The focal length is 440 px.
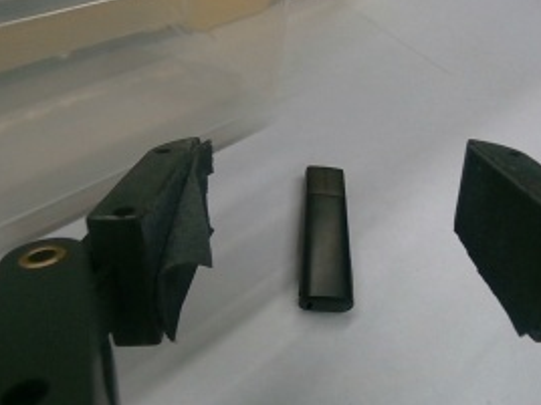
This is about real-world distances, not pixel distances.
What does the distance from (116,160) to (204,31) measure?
0.10 m

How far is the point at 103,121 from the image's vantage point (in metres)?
0.19

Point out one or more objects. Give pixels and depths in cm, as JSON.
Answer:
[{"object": "pulled-out drawer", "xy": [83, 87], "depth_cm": 20.5}, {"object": "small black stick", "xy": [328, 238], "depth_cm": 15.4}]

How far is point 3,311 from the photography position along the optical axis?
65mm

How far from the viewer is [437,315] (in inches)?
5.81

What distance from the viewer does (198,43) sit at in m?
0.23

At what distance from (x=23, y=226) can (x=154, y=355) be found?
0.07 metres

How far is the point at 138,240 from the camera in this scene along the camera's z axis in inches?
3.01

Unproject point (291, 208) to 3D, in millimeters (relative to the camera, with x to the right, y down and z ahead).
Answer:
(9, 2, 172)

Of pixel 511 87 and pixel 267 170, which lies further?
pixel 511 87

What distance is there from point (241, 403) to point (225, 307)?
3.0 cm

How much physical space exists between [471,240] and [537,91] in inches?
7.26

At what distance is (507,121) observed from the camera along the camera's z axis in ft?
0.71

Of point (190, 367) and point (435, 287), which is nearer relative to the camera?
point (190, 367)

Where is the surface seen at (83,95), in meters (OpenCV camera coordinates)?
(-0.083, -0.048, 0.202)

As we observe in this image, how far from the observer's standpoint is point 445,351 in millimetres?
140

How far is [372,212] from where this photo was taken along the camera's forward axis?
0.17m
